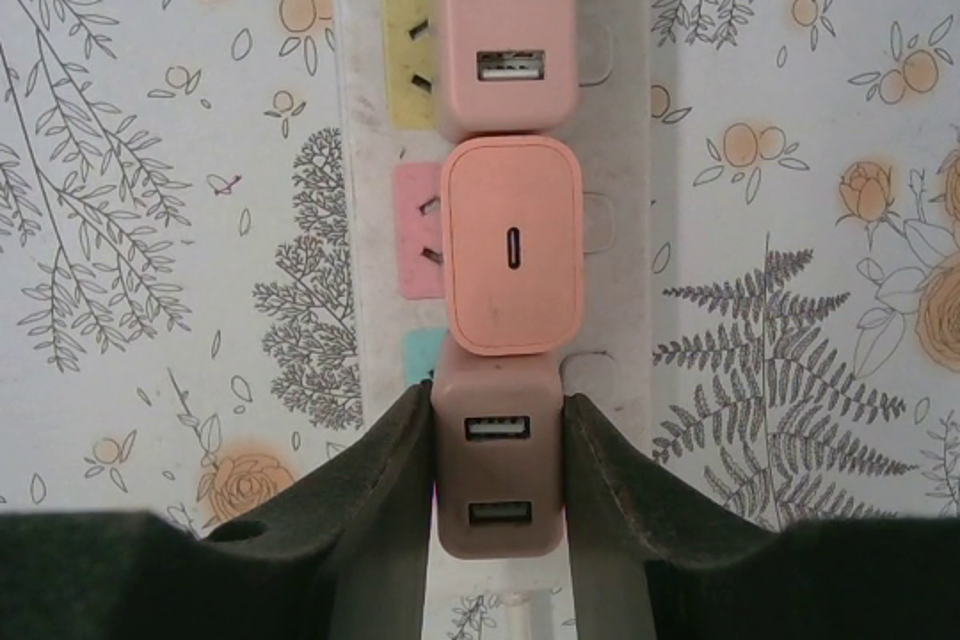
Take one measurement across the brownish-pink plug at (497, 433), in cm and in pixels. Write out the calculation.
Physical size ~ 3.9 cm
Edge pixels: (496, 357), (499, 556)
Size in pixels = sqrt((499 - 496)**2 + (556 - 357)**2) = 199 px
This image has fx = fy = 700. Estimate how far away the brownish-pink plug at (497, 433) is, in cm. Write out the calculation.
Depth = focal length * physical size / size in pixels = 700 * 3.9 / 199 = 13.7 cm
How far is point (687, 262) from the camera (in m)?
0.216
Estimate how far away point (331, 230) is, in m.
0.202
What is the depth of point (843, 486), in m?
0.236
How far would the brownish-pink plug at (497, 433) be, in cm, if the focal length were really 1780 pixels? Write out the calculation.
Depth = focal length * physical size / size in pixels = 1780 * 3.9 / 199 = 34.9 cm
